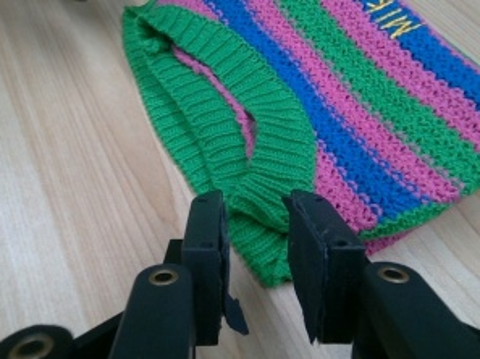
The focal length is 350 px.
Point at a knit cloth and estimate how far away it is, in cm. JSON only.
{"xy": [314, 96], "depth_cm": 14.9}
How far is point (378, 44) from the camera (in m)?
0.155
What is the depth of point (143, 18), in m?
0.172
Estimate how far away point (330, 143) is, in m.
0.137
